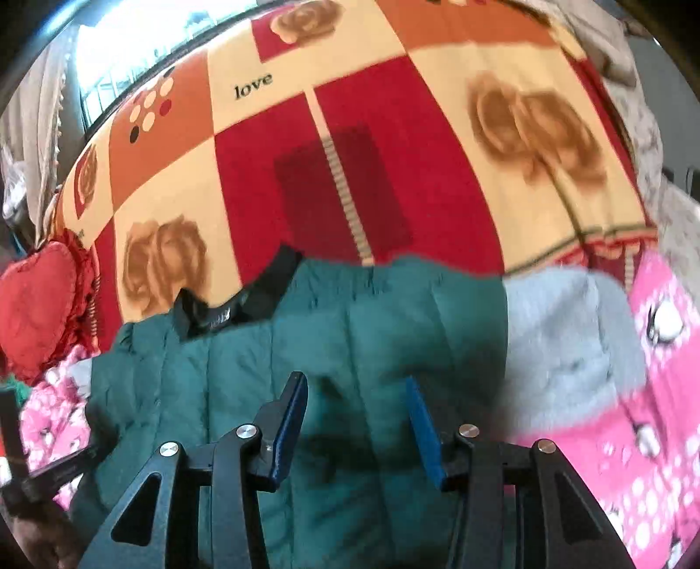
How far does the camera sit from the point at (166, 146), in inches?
10.8in
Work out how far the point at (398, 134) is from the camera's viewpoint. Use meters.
0.235m
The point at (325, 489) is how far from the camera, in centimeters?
12.4cm
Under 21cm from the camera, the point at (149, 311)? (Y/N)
N
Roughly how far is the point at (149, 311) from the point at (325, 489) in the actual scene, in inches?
14.1in
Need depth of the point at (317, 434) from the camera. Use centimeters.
13.8cm
